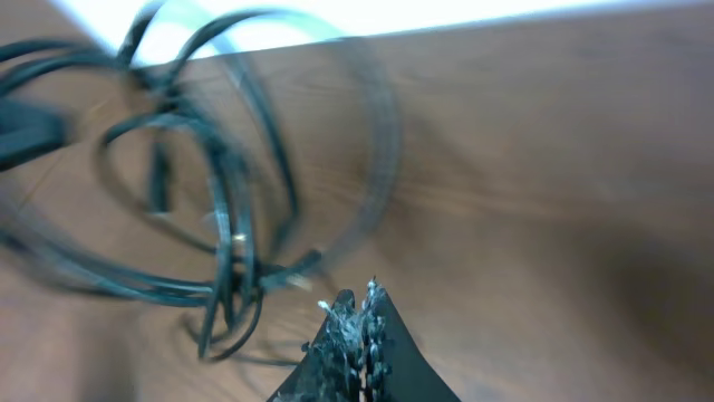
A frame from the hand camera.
**Please determine whether the surface at column 36, row 340 is closer to the camera than the surface at column 126, row 152. Answer yes or no.**
Yes

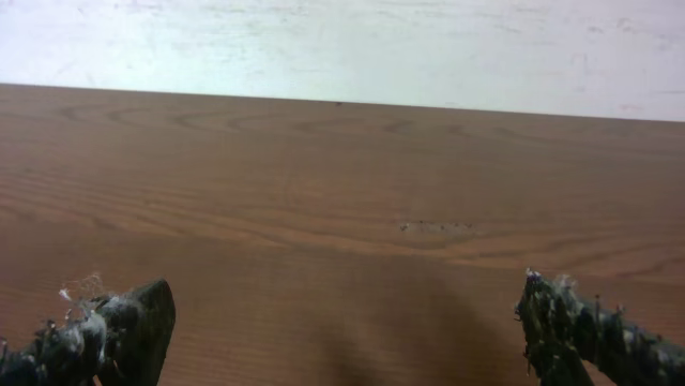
**Please determine whether the surface at column 300, row 264 is closer to the camera than the surface at column 97, row 106. Answer yes or no.**
Yes

